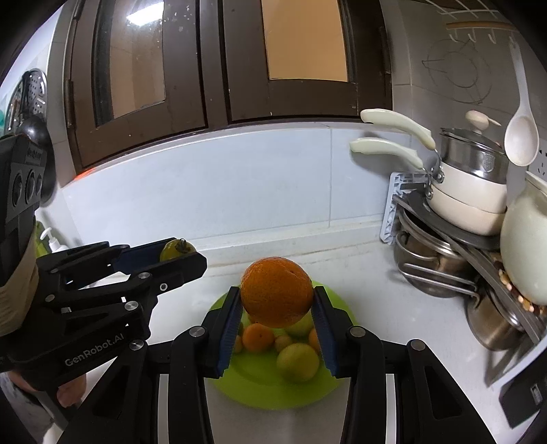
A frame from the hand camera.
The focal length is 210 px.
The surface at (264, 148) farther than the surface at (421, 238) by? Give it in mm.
around 55 millimetres
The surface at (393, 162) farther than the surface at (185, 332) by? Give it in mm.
around 290 millimetres
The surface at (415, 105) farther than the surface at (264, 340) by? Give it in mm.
around 61 millimetres
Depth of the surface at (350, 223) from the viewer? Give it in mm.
around 426 millimetres
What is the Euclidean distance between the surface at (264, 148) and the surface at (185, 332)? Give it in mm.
around 310 millimetres
